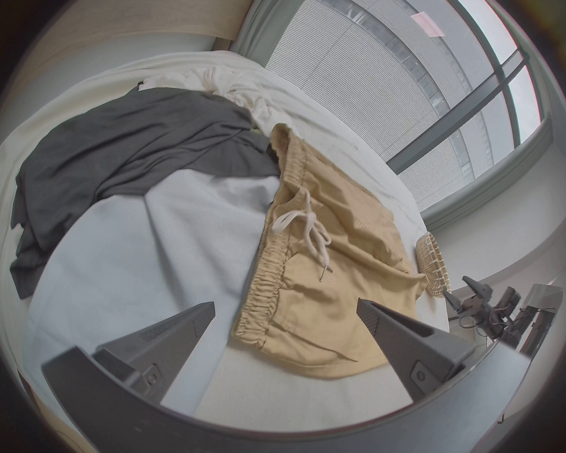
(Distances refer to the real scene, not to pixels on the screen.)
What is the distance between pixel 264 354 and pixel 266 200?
16.6cm

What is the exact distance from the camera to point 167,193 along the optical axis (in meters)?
0.109

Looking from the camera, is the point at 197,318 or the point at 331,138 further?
the point at 331,138

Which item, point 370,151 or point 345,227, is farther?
point 370,151

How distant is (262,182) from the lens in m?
0.179

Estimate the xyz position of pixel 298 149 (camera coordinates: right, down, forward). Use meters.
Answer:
(0.023, -0.109, 0.201)

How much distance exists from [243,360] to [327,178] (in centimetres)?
23.5

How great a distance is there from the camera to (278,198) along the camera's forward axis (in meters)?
0.183

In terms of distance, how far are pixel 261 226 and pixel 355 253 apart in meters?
0.152

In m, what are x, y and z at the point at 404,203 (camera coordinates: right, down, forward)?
(0.711, -0.137, 0.733)

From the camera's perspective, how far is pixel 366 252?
0.802ft

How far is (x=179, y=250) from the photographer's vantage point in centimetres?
10.6

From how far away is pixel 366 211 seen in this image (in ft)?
1.191

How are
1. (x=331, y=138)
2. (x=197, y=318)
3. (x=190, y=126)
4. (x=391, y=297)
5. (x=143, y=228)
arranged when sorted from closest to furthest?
(x=197, y=318), (x=143, y=228), (x=190, y=126), (x=391, y=297), (x=331, y=138)

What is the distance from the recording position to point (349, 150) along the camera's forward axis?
0.525 metres

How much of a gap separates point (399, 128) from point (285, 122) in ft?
4.258

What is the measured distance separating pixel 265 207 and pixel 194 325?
0.466 ft

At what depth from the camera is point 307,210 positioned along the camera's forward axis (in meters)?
0.178

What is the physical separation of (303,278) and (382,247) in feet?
0.579

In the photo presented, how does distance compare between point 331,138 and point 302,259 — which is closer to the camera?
point 302,259

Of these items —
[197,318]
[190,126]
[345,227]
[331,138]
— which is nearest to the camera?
[197,318]

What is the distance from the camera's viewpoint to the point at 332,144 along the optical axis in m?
0.449

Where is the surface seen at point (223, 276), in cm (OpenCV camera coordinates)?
(-5.1, 4.3, 12.4)
